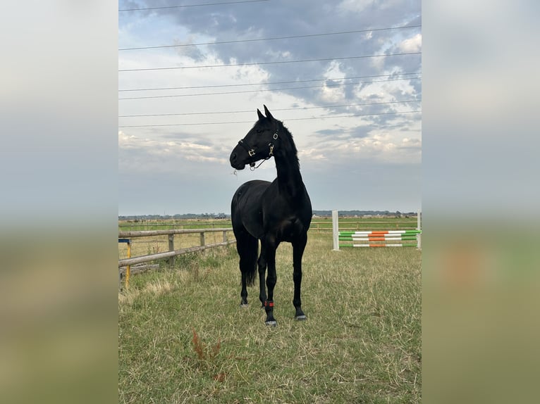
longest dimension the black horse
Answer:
2.15 m
